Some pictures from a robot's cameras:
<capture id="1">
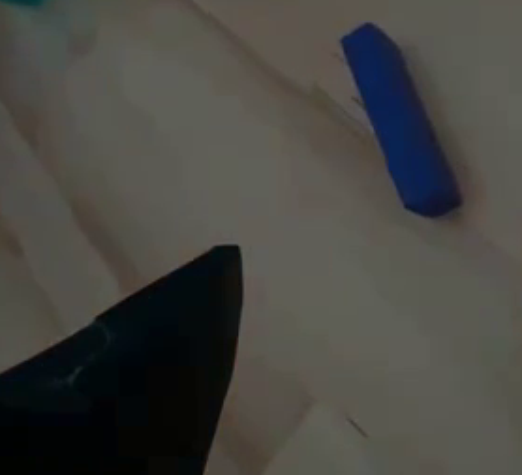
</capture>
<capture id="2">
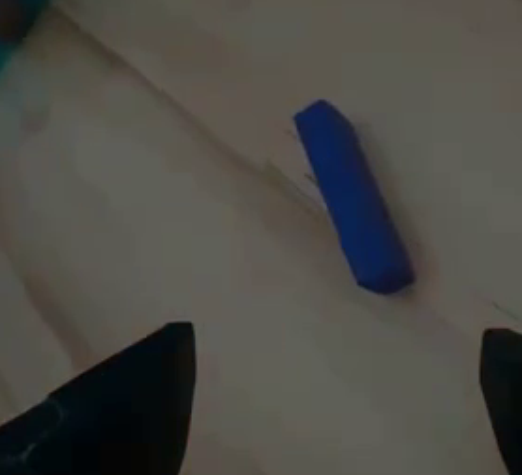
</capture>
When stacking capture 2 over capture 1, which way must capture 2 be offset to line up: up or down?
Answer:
up
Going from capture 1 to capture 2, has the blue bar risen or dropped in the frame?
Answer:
dropped
